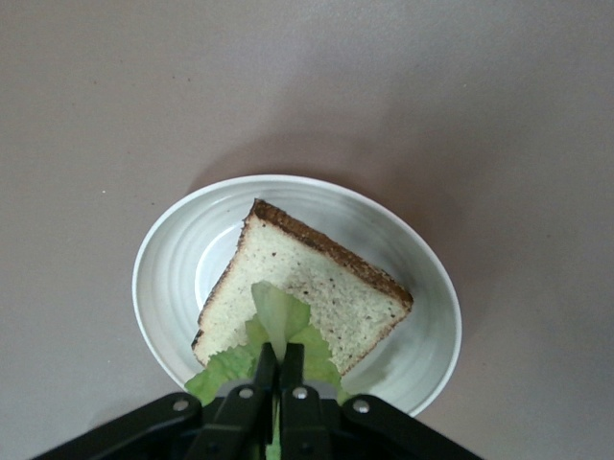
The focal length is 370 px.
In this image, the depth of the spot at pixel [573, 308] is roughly 211 millimetres.
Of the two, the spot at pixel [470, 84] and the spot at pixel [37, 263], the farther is the spot at pixel [37, 263].
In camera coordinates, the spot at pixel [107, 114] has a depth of 209 millimetres.
